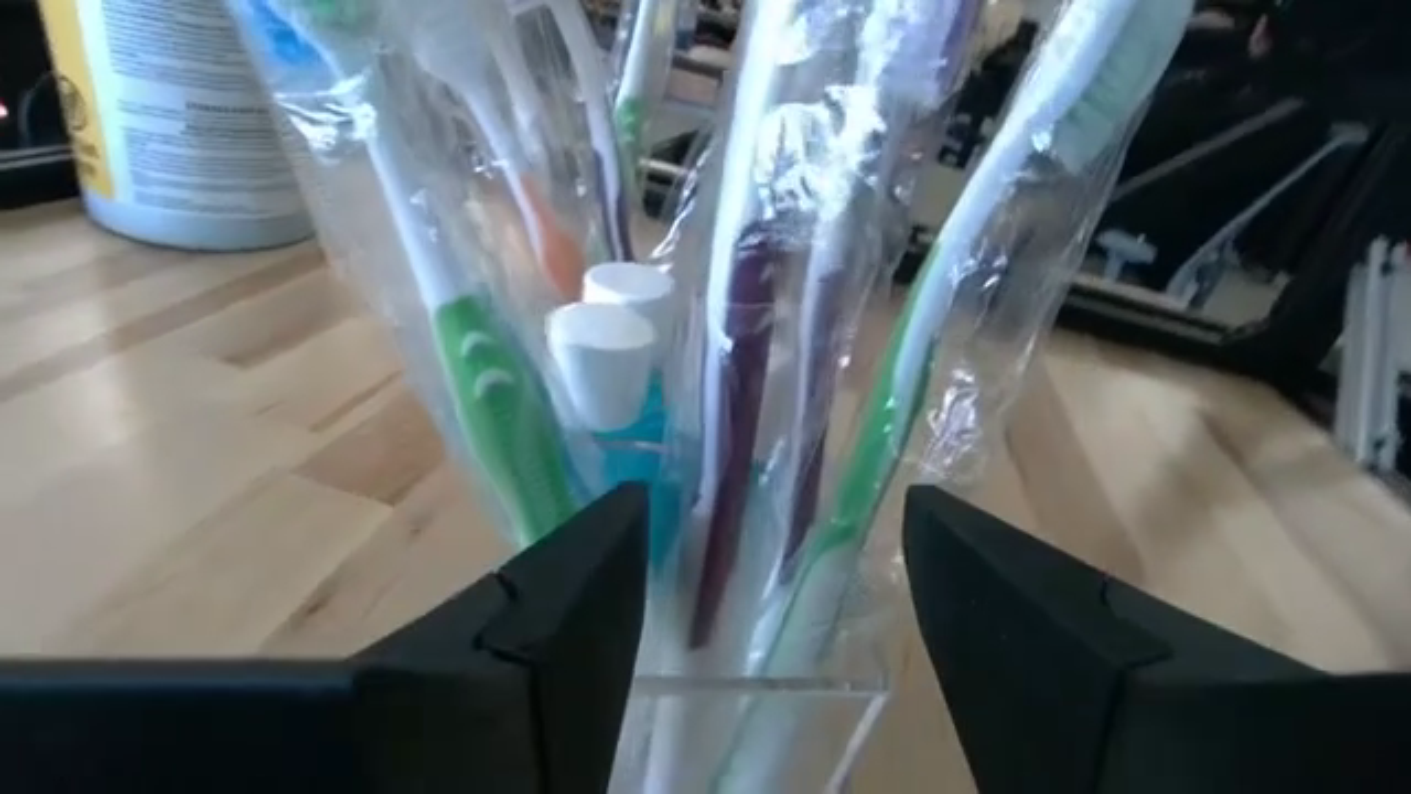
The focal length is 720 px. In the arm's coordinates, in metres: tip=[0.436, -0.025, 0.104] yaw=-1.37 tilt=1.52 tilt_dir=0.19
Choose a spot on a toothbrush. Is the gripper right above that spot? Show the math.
Toothbrush: at (516, 420)
Spot straight below the gripper: (717, 688)
Gap right in the image ≈ -0.045 m
Gap up in the image ≈ 0.015 m
Image right, in the arm's axes = (cos(yaw), sin(yaw)) = (cos(-1.37), sin(-1.37)) = (0.199, -0.980)
Image up, in the arm's axes = (-sin(yaw), cos(yaw)) = (0.980, 0.199)
Move = gap right * image right + gap up * image up = -0.045 * (0.199, -0.980) + 0.015 * (0.980, 0.199) = (0.006, 0.047) m
Target = tip + move = (0.436, -0.025) + (0.006, 0.047) = (0.442, 0.022) m
Distance to move = sqrt(0.006^2 + 0.047^2) = 0.047 m
Lined up (within 0.02 m)? 0.047 >= 0.02, so no
